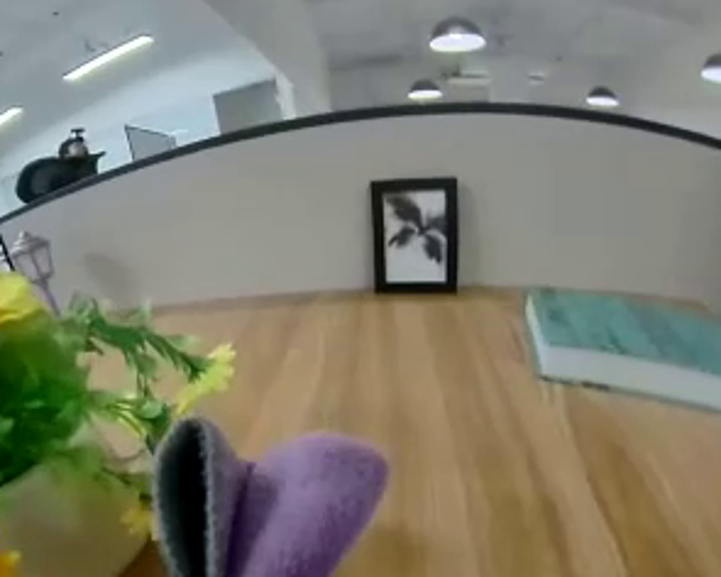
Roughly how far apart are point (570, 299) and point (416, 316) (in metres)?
0.169

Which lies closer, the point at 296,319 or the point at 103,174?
the point at 296,319

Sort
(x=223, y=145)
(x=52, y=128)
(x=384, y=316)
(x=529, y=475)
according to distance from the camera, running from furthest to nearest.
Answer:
(x=52, y=128), (x=223, y=145), (x=384, y=316), (x=529, y=475)

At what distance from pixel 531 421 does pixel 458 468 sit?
79 mm

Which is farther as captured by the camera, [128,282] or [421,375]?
[128,282]

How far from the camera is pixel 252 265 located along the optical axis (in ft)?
1.886

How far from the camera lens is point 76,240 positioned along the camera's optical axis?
1.832 feet

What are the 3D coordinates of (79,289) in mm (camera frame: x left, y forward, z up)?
(523, 583, 32)

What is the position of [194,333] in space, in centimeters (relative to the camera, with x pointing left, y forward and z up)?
(21.1, 44.2, -5.0)

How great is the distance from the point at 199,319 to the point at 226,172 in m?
0.222

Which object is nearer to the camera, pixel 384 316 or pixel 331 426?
pixel 331 426

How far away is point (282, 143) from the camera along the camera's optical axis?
52.6 cm

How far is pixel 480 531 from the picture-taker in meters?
0.161

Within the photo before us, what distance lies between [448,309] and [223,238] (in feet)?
1.125

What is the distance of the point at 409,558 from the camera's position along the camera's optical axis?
5.69 inches

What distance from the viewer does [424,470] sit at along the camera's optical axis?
205 millimetres

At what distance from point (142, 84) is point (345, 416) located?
5.573 meters

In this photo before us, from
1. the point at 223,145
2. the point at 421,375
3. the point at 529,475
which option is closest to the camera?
the point at 529,475

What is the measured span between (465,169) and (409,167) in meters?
0.074

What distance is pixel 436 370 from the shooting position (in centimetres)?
32.7

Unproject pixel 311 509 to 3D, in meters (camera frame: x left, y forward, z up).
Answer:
(0.009, 0.077, -0.052)

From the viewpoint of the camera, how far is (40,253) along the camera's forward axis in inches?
18.49

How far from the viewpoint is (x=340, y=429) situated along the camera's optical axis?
9.62 inches
